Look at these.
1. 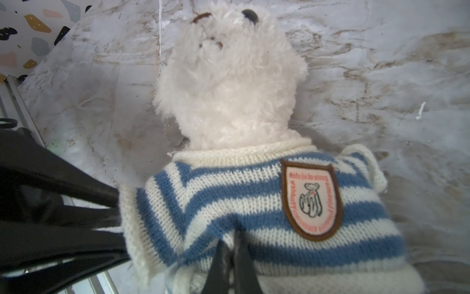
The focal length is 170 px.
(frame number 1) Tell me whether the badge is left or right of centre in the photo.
right

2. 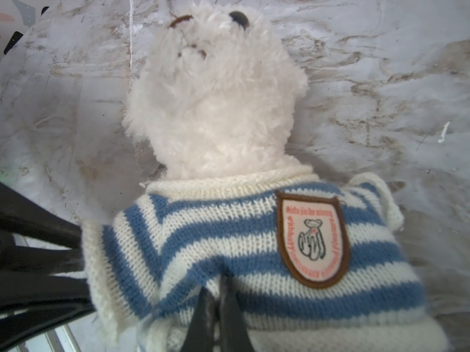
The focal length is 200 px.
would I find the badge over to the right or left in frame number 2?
right

